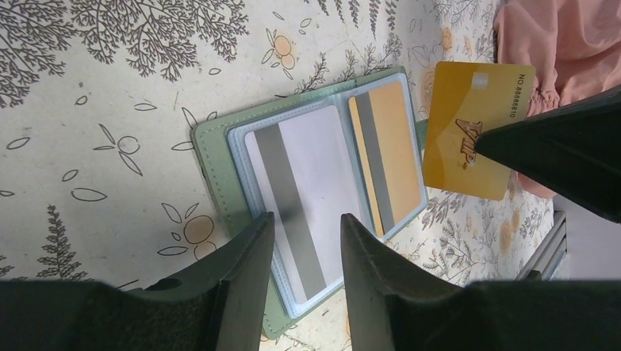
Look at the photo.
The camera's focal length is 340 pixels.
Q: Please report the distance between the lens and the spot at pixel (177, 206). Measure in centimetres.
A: 13.1 cm
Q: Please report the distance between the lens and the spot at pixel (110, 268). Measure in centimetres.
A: 11.5 cm
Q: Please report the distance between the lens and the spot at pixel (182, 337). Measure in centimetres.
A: 5.2 cm
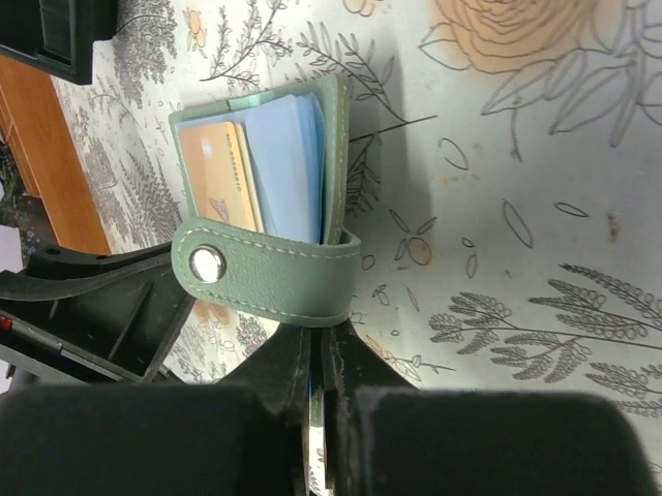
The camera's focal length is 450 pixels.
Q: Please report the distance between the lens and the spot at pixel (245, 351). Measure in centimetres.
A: 28.4 cm
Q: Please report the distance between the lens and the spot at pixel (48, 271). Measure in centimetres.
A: 26.5 cm
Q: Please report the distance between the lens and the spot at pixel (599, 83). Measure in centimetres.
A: 8.8 cm
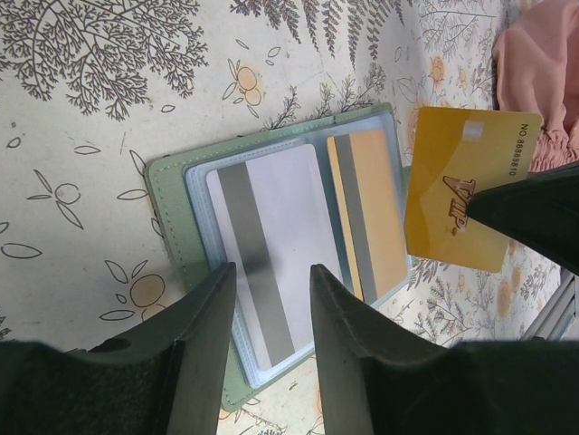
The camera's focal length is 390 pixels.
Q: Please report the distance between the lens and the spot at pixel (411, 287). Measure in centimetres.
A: 26.2 cm
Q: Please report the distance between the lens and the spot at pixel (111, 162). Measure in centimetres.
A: 12.6 cm
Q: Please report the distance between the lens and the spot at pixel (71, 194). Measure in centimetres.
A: 11.7 cm
